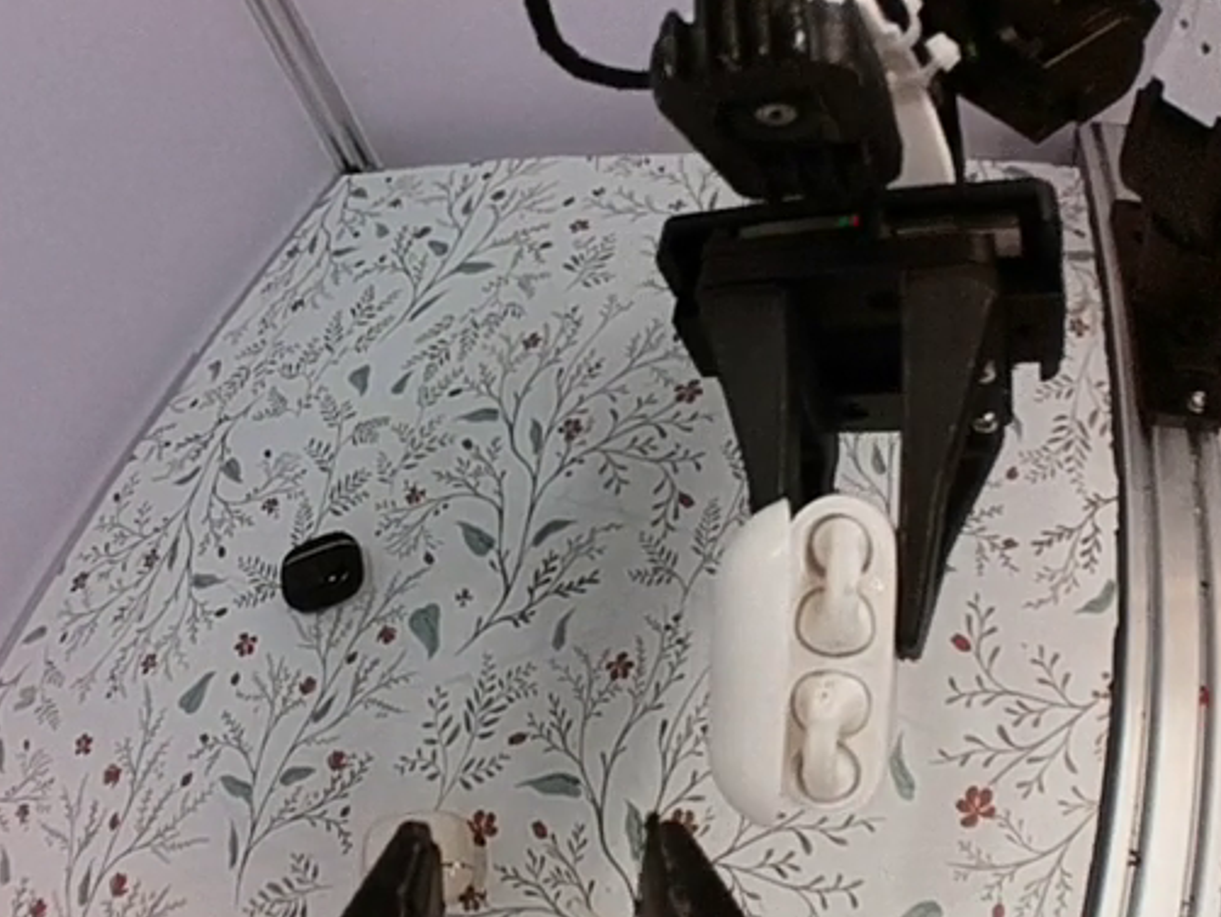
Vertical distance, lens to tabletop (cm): 37.4
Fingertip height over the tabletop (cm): 27.4
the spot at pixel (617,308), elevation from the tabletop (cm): 0.0
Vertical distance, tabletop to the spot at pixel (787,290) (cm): 24.7
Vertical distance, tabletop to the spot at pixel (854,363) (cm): 21.2
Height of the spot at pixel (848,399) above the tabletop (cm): 20.1
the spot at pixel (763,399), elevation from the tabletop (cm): 23.7
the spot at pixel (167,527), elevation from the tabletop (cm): 0.0
